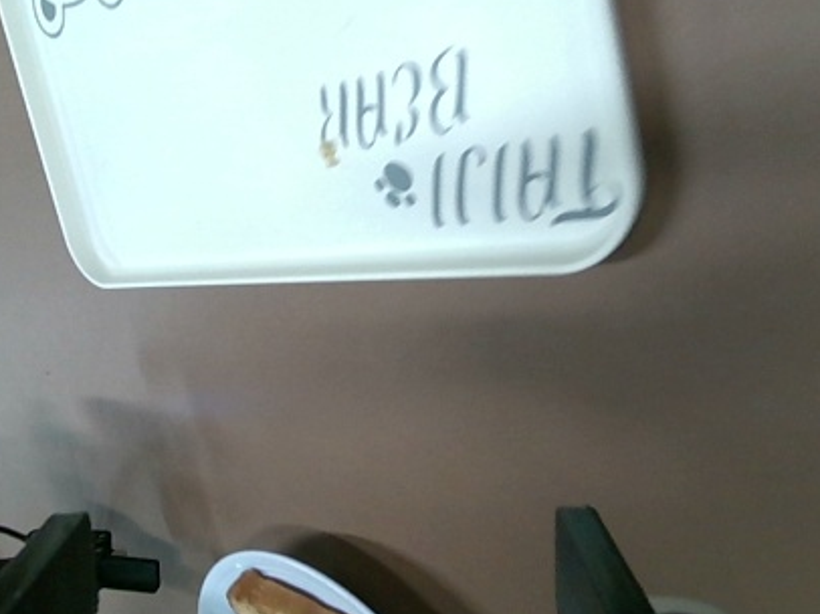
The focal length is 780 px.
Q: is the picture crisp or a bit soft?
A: a bit soft and grainy
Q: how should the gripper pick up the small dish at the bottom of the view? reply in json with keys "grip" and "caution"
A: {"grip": "hold it gently by the rim and keep it level", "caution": "don't let the food slide off"}
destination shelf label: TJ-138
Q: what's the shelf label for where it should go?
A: TJ-138
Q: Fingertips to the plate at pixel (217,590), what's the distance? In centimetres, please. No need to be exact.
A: 34 centimetres
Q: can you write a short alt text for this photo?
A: a white tray with upside-down lettering on a brown surface, with a small dish of food near a dark gripper.
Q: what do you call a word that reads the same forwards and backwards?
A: a palindrome
